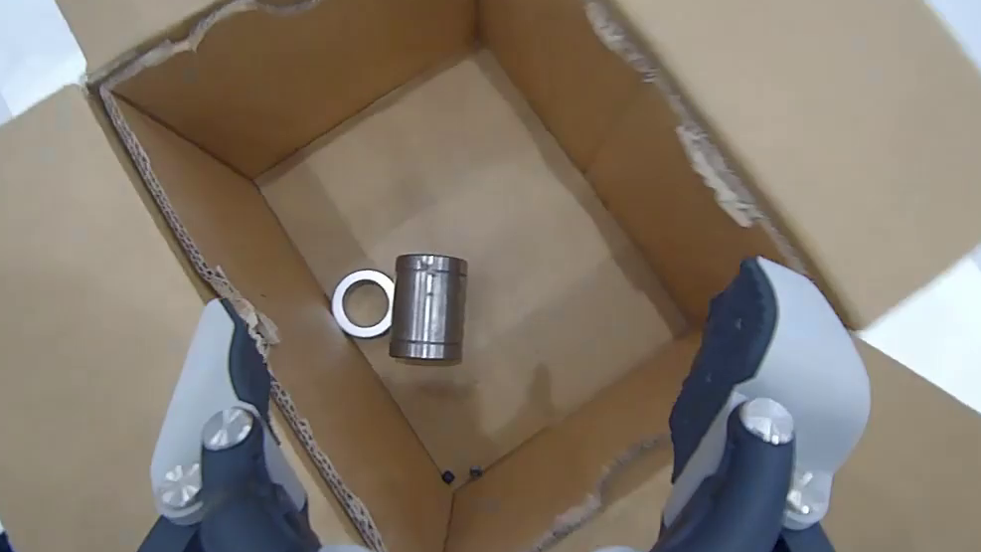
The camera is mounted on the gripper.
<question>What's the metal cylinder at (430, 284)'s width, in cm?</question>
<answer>4.7</answer>
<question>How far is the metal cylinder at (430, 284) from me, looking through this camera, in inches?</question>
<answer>12.1</answer>
